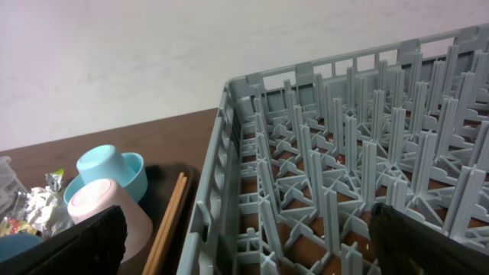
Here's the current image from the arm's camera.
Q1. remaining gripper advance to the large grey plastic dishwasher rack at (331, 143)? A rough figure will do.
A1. 11 inches

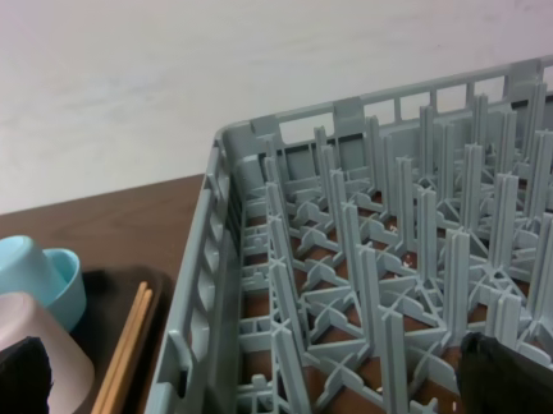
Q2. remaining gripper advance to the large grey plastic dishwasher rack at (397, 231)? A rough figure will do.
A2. 11 inches

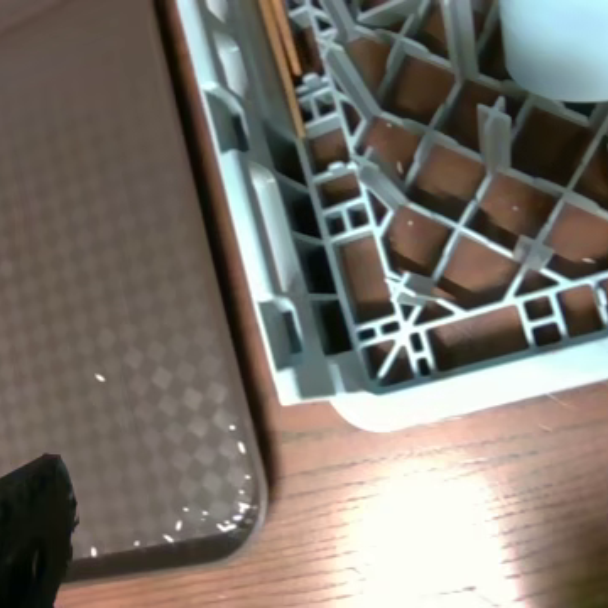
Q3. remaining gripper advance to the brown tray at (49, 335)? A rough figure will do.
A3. 10 inches

